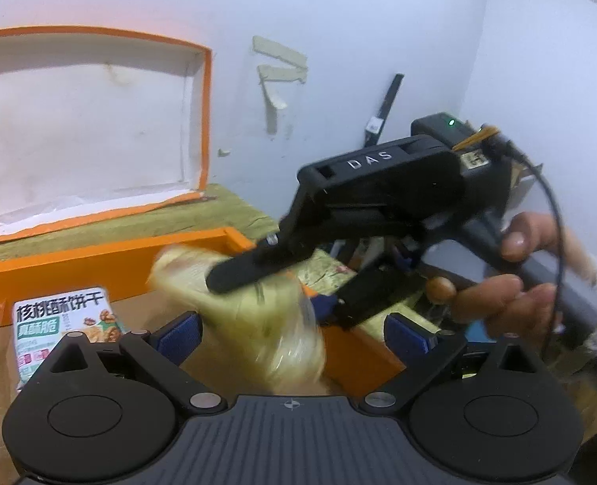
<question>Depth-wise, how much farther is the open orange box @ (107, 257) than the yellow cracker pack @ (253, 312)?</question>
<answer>0.084 meters</answer>
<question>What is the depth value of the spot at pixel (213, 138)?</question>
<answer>0.559 meters</answer>
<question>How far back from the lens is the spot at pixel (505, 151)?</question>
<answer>0.137 meters</answer>
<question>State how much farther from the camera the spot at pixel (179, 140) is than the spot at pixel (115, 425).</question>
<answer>0.423 meters</answer>
